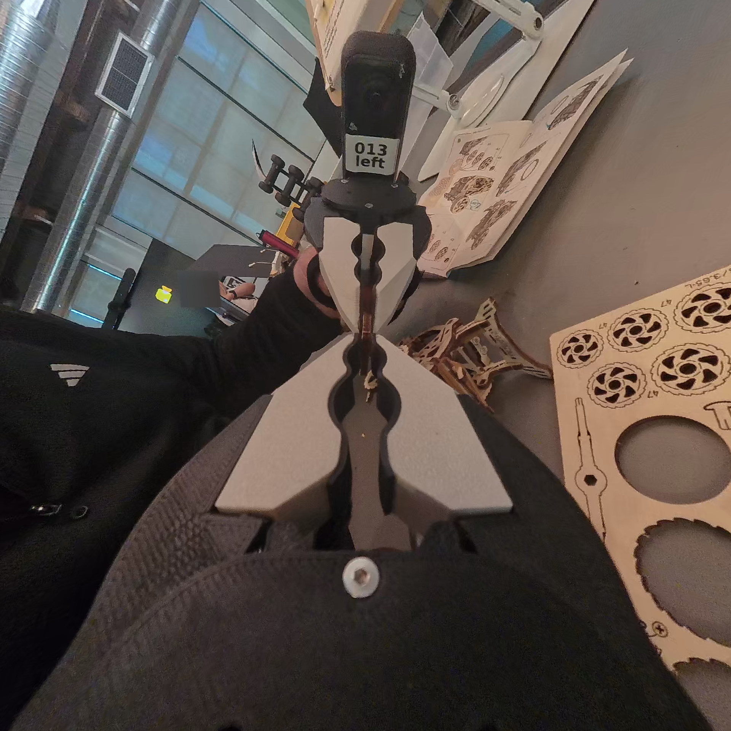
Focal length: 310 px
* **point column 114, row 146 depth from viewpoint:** 358.2 cm
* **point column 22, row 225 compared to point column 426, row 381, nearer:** point column 426, row 381
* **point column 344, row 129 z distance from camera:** 21.6 cm
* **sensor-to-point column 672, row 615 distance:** 9.9 cm
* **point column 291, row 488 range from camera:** 6.7 cm
